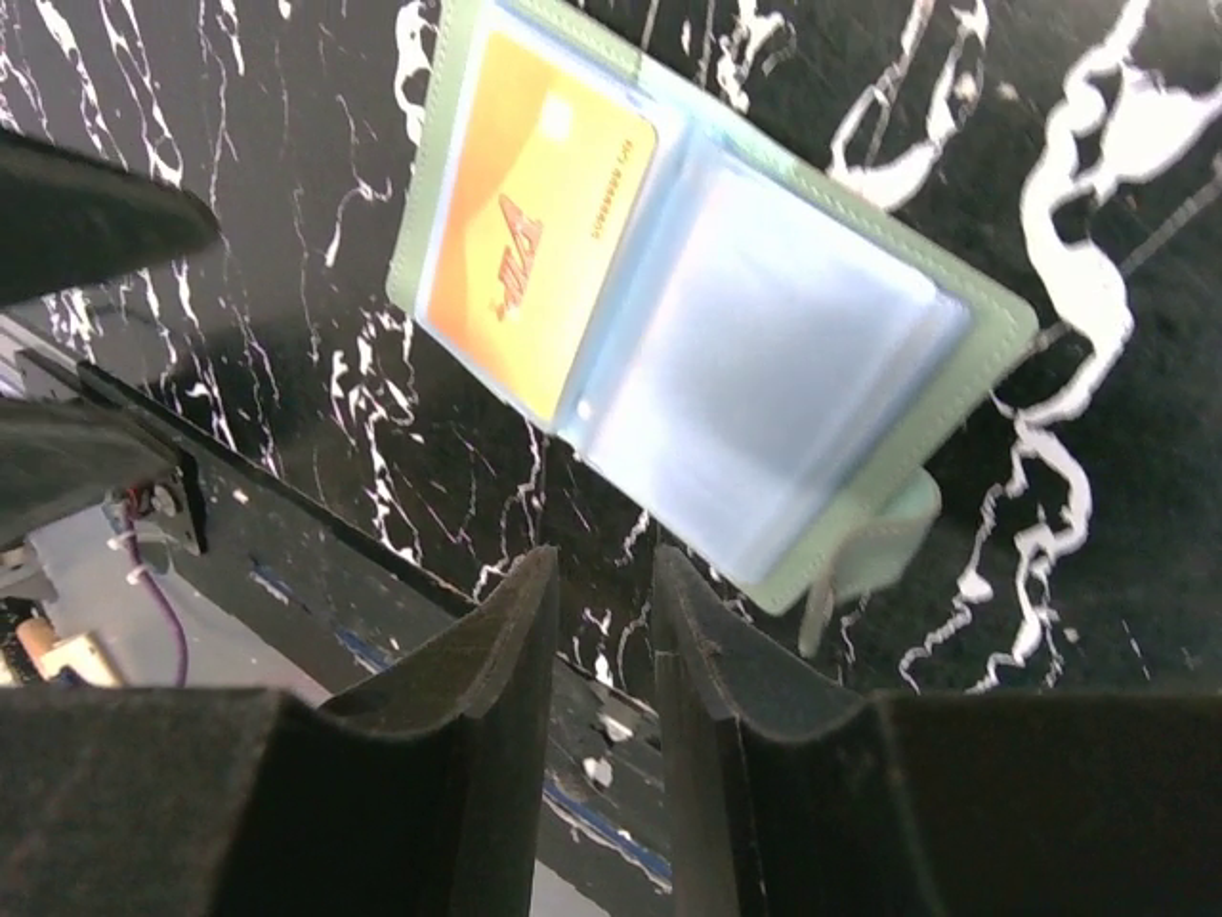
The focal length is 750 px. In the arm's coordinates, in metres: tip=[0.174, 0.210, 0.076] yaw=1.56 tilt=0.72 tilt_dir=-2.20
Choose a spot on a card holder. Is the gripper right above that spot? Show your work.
Card holder: pixel (757, 352)
Spot straight below the gripper: (734, 464)
Offset right in the image ≈ 0.003 m
Offset up in the image ≈ 0.030 m
Image right, in the arm's axes = (cos(yaw), sin(yaw)) = (cos(1.56), sin(1.56)) = (0.011, 1.000)
Image up, in the arm's axes = (-sin(yaw), cos(yaw)) = (-1.000, 0.011)
Move = offset right × image right + offset up × image up = 0.003 × (0.011, 1.000) + 0.030 × (-1.000, 0.011) = (-0.030, 0.003) m
New position = tip + move = (0.174, 0.210) + (-0.030, 0.003) = (0.144, 0.213) m
Length of the move = √((-0.030)² + 0.003²) = 0.030 m
Lined up (within 0.02 m)? 0.030 ≥ 0.02, so no
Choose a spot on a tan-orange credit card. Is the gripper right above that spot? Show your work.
Tan-orange credit card: pixel (554, 161)
Spot straight below the gripper: (734, 464)
Offset right in the image ≈ -0.052 m
Offset up in the image ≈ 0.069 m
Image right, in the arm's axes = (cos(yaw), sin(yaw)) = (cos(1.56), sin(1.56)) = (0.011, 1.000)
Image up, in the arm's axes = (-sin(yaw), cos(yaw)) = (-1.000, 0.011)
Move = offset right × image right + offset up × image up = -0.052 × (0.011, 1.000) + 0.069 × (-1.000, 0.011) = (-0.070, -0.051) m
New position = tip + move = (0.174, 0.210) + (-0.070, -0.051) = (0.104, 0.159) m
Length of the move = √((-0.070)² + (-0.051)²) = 0.087 m
Lined up (within 0.02 m)? 0.087 ≥ 0.02, so no
